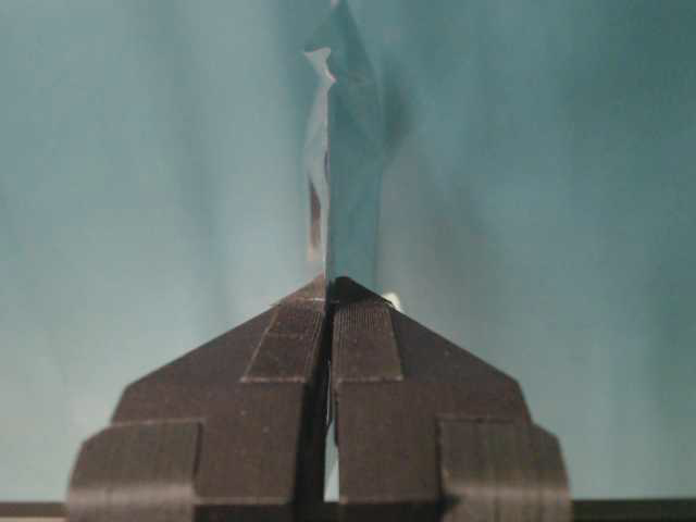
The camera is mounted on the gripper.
> Estimate the distance that separates the teal table located at (141,196) and the spot at pixel (668,210).
238 mm
> What's the distance to the teal table located at (141,196) from the camera position?
335 mm
> Can you tell how far the spot at pixel (38,22) is from the camera?
311 mm
> Looking at this photo, what's the depth of the spot at pixel (84,220)?
344 mm
> Find out if the spot at pixel (691,49) is farther than 200 mm from the camera
yep
> What distance separates the spot at pixel (458,117) from the camera?
302 mm
> camera to the spot at pixel (91,166) distance pls
333 mm
> Would the spot at pixel (668,210) be more than 220 mm from the camera in this shot?
yep
